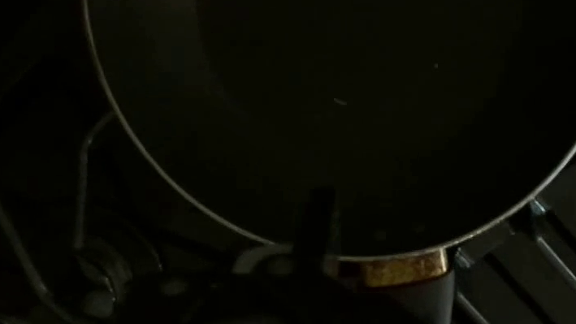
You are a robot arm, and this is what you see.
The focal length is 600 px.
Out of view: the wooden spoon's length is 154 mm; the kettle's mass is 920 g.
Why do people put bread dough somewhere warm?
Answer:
Warmth helps the yeast work faster, so the dough rises.
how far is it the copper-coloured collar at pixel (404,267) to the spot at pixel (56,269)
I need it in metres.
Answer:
~0.210 metres
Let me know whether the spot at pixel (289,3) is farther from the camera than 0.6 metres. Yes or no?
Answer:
no
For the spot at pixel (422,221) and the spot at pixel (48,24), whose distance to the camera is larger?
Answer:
the spot at pixel (48,24)
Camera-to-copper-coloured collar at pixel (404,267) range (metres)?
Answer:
~0.254 metres
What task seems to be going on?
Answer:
Handling a pan on a stove
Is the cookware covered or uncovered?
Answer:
It is uncovered, with no lid on it.
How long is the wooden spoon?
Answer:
The wooden spoon is 154 mm long.
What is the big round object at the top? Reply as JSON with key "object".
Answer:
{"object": "pan"}
